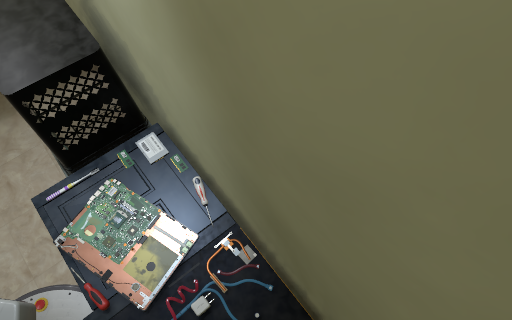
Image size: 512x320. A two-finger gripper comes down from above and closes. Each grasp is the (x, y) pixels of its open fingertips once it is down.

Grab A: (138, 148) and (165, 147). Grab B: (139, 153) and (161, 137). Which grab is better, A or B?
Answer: B

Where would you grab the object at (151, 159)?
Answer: [[140, 155], [163, 140]]

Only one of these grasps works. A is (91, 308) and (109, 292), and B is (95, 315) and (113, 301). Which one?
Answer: A

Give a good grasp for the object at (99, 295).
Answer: [[82, 293], [95, 281]]

